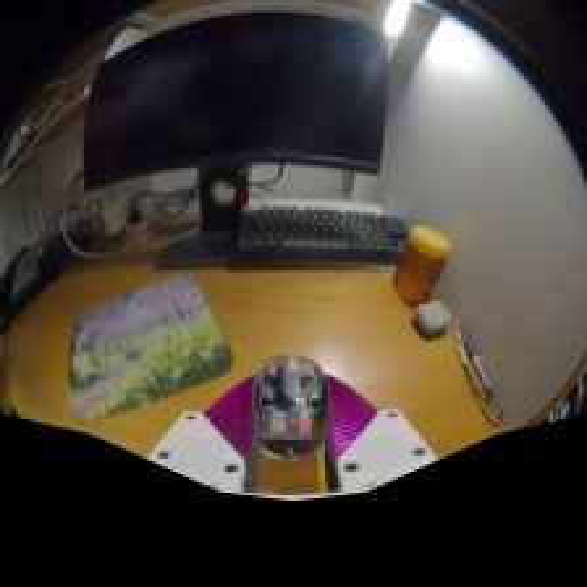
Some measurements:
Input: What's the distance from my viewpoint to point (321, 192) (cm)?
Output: approx. 62.3 cm
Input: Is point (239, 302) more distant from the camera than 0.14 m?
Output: yes
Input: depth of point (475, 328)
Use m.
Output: approx. 0.275 m
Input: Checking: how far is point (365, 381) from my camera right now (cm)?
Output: approx. 25.3 cm
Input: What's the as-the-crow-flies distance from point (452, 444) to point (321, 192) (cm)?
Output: approx. 66.4 cm
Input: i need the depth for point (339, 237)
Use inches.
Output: approx. 16.1 in
